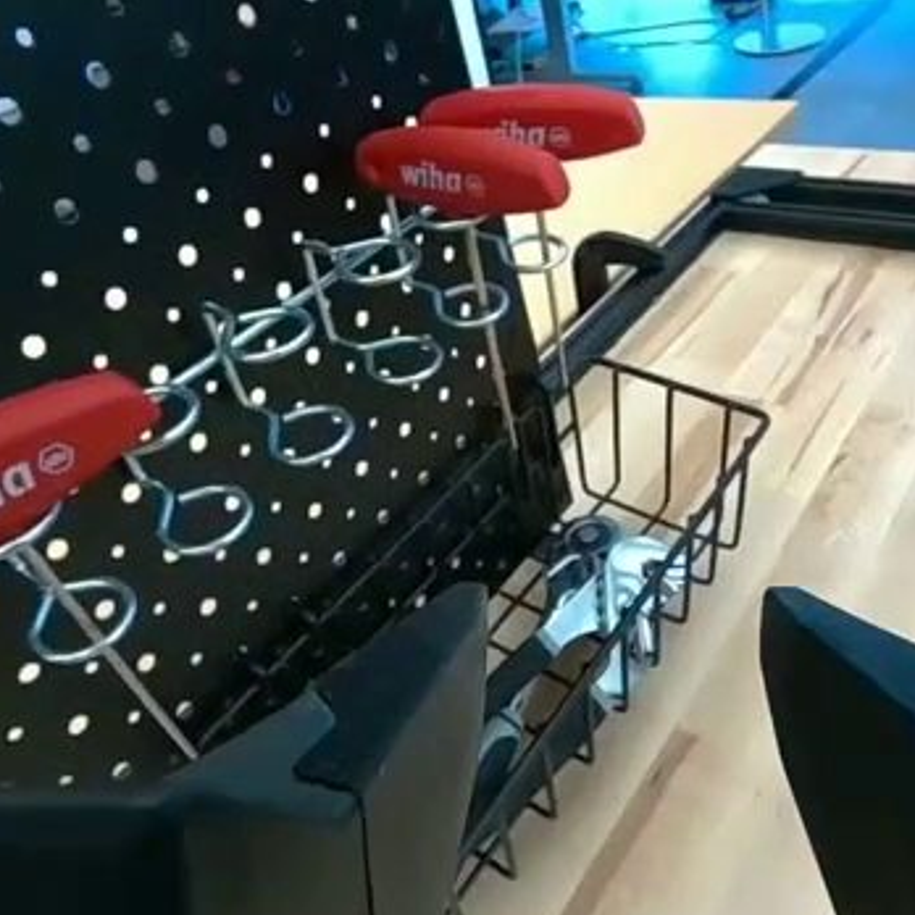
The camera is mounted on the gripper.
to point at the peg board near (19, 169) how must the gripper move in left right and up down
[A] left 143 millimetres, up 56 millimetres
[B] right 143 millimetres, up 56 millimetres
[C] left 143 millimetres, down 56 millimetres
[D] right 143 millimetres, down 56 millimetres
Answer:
A
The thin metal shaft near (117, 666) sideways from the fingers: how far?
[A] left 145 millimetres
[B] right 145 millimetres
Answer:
A
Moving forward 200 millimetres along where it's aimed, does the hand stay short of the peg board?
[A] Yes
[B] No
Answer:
B
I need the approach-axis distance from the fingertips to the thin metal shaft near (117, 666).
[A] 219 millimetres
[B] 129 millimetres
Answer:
B
